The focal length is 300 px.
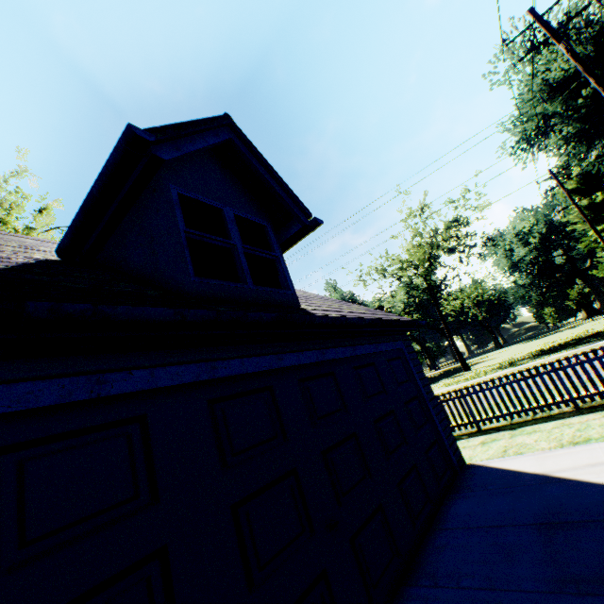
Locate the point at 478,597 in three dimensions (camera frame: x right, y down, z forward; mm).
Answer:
(1799, 3023, 3086)

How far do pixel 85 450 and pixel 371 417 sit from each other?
3.95 meters

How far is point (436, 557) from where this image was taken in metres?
3.96

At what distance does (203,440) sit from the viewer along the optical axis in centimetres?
266

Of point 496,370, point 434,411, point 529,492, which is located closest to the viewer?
point 529,492

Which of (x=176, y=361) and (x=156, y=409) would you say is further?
(x=176, y=361)

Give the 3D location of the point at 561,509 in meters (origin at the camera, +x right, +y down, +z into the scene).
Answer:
(3.46, 2.77, 4.04)

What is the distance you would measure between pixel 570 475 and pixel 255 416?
5.25 metres

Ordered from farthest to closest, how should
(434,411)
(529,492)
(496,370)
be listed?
(496,370) → (434,411) → (529,492)

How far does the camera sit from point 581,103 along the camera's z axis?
94.5 feet

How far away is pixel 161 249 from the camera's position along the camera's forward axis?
3.88 meters

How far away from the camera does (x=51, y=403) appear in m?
1.97

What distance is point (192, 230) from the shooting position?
3.99 m

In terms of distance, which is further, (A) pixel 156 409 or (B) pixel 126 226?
(B) pixel 126 226

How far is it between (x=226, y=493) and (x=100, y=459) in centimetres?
107

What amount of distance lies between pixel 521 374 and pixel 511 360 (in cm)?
2403

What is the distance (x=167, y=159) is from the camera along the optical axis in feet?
11.3

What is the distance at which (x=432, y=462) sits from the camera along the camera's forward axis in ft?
19.0

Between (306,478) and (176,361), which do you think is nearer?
(176,361)

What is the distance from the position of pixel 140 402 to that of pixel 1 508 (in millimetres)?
901

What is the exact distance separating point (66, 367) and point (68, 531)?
39.3 inches

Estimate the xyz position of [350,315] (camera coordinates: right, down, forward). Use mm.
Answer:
(883, 249, 5484)

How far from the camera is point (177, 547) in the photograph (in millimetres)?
2168
